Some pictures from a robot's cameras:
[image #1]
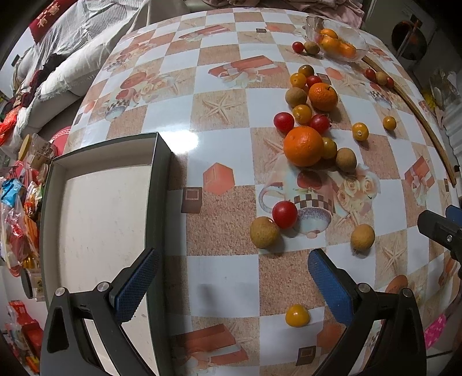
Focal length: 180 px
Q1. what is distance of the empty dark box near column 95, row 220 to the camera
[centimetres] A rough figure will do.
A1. Roughly 16 centimetres.

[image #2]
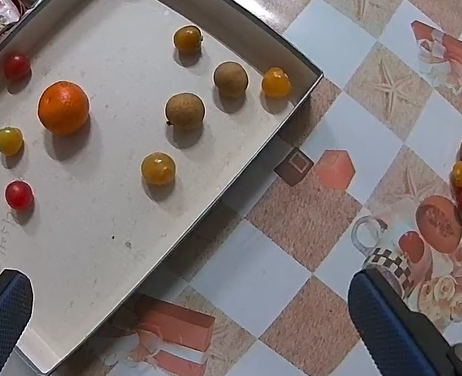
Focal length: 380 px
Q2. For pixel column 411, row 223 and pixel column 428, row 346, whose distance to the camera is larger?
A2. pixel column 411, row 223

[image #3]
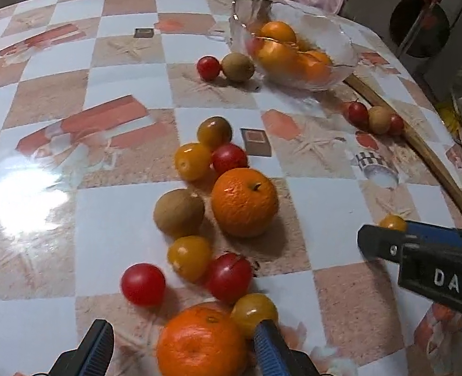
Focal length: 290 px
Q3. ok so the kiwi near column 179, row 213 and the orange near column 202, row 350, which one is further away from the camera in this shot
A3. The kiwi is deeper.

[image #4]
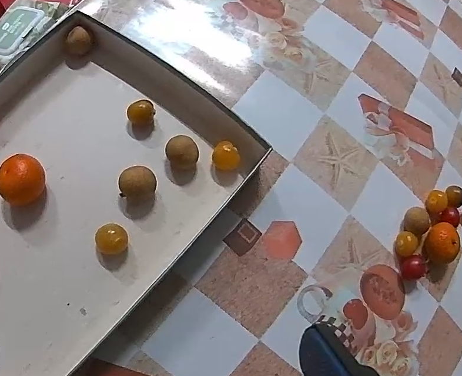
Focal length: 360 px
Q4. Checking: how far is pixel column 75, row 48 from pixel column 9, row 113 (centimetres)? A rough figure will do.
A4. 8 centimetres or so.

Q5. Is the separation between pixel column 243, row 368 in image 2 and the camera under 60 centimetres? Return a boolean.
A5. True

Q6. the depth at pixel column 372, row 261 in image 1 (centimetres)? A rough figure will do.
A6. 14 centimetres from the camera.

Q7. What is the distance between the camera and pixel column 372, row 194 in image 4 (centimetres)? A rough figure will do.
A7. Maybe 31 centimetres.

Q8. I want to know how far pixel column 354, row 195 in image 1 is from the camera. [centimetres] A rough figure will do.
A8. 16 centimetres from the camera.

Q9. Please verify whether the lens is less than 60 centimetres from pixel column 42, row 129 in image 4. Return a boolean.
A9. True

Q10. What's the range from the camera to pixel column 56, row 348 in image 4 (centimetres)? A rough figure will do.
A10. 22 centimetres, roughly.

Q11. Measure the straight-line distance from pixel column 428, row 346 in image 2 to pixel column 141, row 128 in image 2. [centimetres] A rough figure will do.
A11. approx 24 centimetres

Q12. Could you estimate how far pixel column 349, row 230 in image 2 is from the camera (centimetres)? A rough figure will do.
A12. Roughly 27 centimetres from the viewpoint.

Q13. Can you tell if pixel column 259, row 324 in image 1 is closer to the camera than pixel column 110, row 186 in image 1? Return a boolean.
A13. True

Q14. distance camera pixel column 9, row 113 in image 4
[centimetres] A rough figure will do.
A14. 27 centimetres, roughly.

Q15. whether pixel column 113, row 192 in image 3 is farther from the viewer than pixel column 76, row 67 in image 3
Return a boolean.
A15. False

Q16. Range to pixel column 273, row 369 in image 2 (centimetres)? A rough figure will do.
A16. Around 26 centimetres.

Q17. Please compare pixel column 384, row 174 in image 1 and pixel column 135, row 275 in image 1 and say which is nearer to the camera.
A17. Pixel column 135, row 275 in image 1 is closest.

